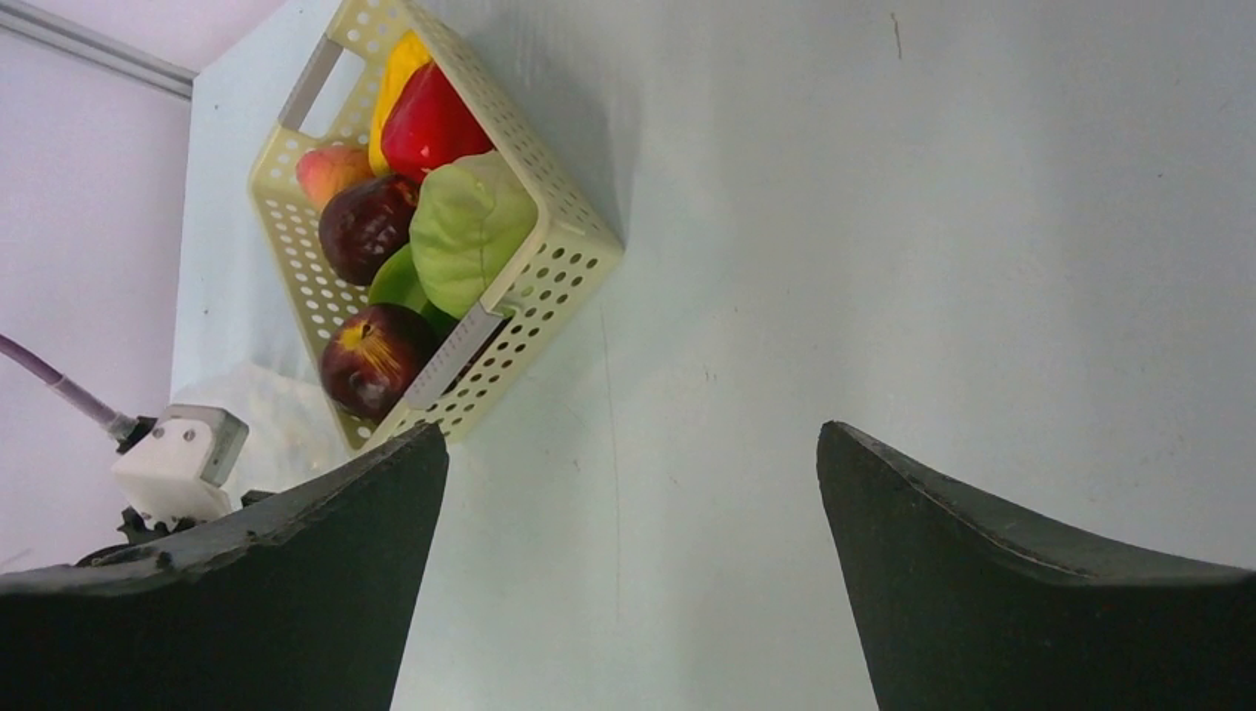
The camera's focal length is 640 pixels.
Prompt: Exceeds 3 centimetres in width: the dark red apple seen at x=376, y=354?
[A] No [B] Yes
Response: [B] Yes

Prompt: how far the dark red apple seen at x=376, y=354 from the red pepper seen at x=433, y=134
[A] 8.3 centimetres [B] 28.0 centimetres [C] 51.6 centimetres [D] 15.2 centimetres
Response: [D] 15.2 centimetres

